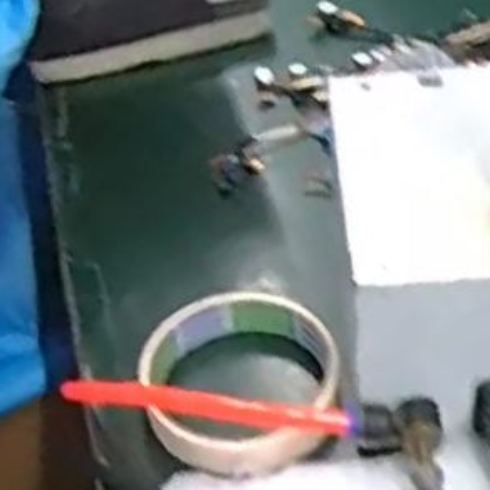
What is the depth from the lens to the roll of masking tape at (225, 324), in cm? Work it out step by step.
Edge pixels: (136, 378), (340, 378)
Actual size parallel to the image plane: about 9.0 cm
Size in the image = 340 - 136 = 204 px
Focal length: about 1110 px
Depth = focal length * actual size / size in the image = 1110 * 9.0 / 204 = 49.0 cm
